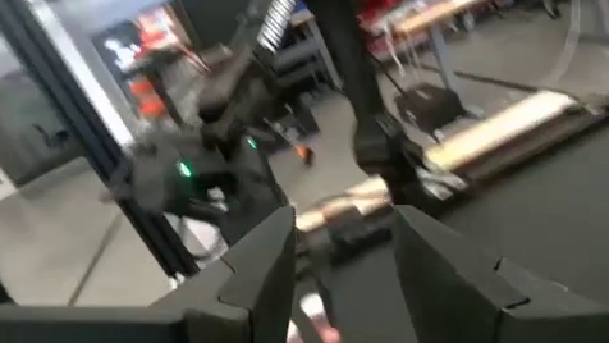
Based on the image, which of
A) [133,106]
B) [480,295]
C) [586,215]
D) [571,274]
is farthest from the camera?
[133,106]

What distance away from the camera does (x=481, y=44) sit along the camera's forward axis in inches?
152.84

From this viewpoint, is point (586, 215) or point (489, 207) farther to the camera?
point (489, 207)

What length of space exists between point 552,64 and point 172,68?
2619 millimetres

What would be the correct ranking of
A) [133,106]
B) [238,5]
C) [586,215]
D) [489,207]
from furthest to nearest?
[238,5]
[133,106]
[489,207]
[586,215]

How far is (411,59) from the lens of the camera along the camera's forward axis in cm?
377.9

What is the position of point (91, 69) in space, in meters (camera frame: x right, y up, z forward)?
(-2.271, 1.085, 4.332)

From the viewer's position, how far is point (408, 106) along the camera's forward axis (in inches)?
115.74

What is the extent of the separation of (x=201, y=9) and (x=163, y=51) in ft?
6.295

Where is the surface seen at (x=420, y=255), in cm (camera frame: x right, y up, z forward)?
(2.4, -1.7, 8.6)

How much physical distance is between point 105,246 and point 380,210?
3.402m

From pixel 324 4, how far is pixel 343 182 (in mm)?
2205

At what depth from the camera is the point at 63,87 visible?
49.2 cm

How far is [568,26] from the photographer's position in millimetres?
3362

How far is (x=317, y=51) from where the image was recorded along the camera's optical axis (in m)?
4.257

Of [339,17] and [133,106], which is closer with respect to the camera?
[339,17]

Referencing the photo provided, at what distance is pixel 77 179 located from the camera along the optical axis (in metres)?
5.259

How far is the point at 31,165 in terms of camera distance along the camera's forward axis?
4.724m

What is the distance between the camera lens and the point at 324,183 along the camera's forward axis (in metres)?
2.828

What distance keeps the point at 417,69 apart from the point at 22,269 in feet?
13.210

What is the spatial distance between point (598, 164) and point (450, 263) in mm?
648

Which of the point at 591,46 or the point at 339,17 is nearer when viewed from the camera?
the point at 339,17

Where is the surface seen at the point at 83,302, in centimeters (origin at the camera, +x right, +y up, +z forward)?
(-148.5, -87.9, 280.6)
